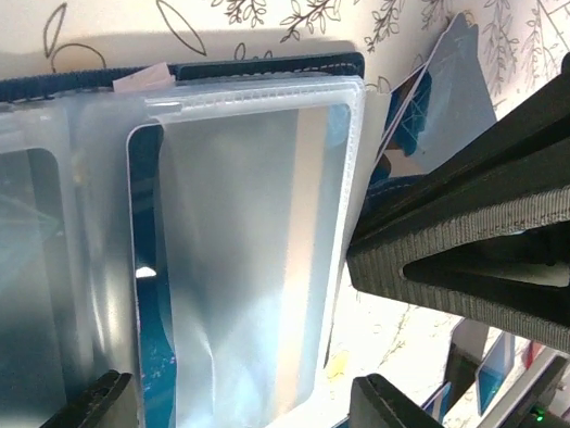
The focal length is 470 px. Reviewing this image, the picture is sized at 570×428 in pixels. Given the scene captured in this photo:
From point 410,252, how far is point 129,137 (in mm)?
85

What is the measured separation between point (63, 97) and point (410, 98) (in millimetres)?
106

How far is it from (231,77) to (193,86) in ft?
0.049

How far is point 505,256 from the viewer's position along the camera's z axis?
0.485 ft

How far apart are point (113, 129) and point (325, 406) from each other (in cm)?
14.8

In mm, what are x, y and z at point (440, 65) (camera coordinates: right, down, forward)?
(48, -46, 153)

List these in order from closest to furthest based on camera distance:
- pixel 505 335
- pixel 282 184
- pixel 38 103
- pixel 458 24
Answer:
pixel 38 103 → pixel 282 184 → pixel 458 24 → pixel 505 335

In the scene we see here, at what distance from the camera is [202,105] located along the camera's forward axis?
0.081 meters

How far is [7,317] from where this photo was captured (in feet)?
0.245

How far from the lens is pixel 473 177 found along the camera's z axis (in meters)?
0.134

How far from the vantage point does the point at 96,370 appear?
0.291 feet

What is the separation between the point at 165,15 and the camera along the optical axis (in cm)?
8.4

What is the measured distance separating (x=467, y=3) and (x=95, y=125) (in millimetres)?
133

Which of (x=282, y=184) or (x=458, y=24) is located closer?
(x=282, y=184)

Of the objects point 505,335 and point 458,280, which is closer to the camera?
point 458,280

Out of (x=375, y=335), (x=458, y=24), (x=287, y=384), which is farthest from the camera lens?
(x=375, y=335)

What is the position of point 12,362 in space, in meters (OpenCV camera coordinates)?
(-0.048, 0.026, 0.078)

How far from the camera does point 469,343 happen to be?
0.290m

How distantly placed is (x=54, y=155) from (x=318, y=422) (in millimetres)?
153

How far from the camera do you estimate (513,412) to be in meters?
0.440

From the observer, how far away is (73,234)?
77 mm

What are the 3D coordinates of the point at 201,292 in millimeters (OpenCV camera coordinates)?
(-17, 16, 96)

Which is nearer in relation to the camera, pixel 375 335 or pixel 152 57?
pixel 152 57
